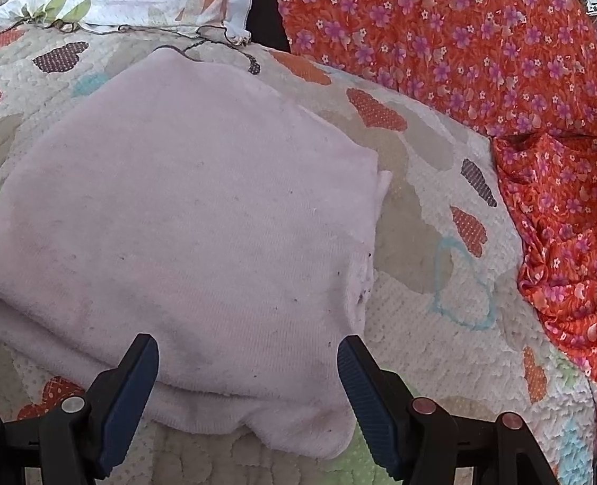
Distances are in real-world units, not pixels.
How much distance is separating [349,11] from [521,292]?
0.448 meters

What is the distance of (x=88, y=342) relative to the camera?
0.361 feet

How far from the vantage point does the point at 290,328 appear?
14.5 centimetres

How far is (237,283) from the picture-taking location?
151 millimetres

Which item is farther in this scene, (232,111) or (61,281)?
(232,111)

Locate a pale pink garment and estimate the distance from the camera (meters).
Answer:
[190, 228], 0.156 meters

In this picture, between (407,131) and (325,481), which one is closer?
(325,481)

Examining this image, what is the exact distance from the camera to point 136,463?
105 mm

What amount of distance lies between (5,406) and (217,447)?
105 mm

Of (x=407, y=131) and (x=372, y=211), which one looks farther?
(x=407, y=131)

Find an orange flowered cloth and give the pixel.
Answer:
(491, 21)

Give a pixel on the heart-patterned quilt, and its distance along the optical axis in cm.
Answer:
[412, 218], 29.2 cm

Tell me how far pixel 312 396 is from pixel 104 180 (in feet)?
0.477

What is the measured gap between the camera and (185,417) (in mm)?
122

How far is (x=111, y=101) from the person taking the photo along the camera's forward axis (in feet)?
0.550

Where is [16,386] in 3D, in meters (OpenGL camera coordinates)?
(-0.128, -0.067, -0.097)

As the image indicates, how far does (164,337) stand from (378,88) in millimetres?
461

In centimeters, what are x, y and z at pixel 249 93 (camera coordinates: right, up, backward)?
(-4.0, 13.5, -26.9)

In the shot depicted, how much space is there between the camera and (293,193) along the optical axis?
19.9 centimetres

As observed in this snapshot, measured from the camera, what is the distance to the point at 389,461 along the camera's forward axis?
65mm
